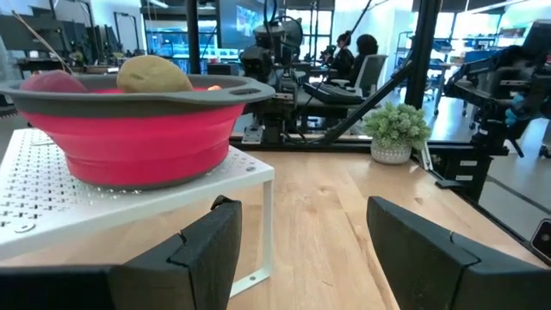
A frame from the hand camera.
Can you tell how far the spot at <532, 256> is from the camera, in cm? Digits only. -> 36.5
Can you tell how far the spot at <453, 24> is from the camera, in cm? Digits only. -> 437.4
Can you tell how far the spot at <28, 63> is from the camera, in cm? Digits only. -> 362.2
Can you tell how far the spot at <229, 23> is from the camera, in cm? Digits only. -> 110.0
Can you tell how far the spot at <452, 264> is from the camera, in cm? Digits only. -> 6.1
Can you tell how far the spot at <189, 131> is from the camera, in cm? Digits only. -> 19.9
